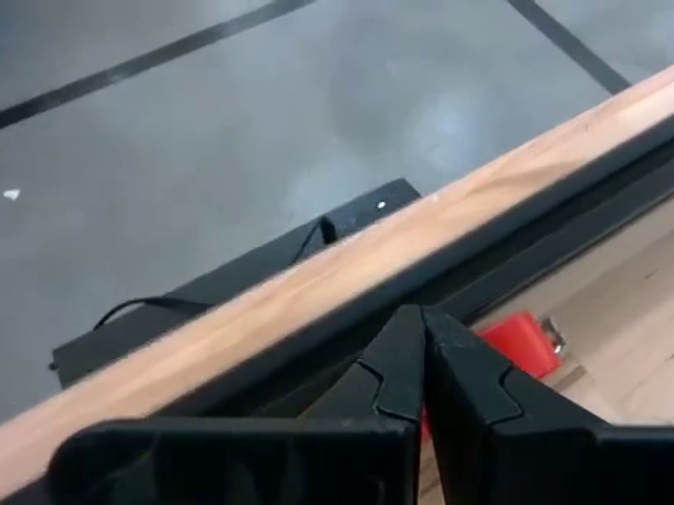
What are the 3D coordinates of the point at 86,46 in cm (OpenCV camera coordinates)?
(-85.5, -70.6, 163.4)

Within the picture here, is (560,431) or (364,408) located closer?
(560,431)

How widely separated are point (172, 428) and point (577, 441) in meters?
0.033

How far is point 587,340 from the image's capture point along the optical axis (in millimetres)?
113

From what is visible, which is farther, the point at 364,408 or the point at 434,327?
the point at 434,327

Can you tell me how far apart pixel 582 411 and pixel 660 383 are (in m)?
0.072

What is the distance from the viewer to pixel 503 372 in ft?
0.228

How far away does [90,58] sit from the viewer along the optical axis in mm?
1608

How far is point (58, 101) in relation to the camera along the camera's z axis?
1.551m

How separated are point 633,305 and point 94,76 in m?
1.805

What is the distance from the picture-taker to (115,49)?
1.615m

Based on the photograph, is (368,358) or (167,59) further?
(167,59)

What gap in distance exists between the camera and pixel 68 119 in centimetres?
150.9

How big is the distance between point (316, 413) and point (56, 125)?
1.737 metres

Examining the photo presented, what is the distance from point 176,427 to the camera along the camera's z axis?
37 mm

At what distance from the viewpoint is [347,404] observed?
0.062 m

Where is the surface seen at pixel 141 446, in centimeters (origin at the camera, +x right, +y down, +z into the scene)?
(-1.5, 1.5, 3.6)

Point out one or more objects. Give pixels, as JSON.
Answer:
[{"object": "small red stapler", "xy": [521, 347]}, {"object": "black rail", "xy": [586, 198]}]
